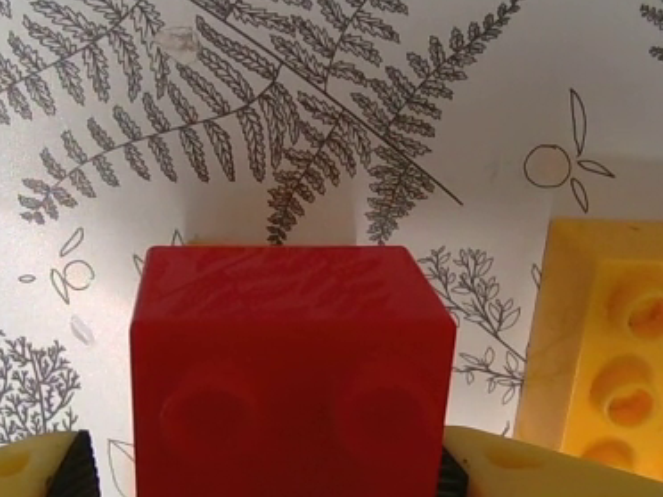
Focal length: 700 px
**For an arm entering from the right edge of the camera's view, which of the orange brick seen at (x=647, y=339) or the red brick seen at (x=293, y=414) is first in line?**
the orange brick

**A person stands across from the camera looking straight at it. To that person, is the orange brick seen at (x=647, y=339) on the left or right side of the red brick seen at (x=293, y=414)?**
left

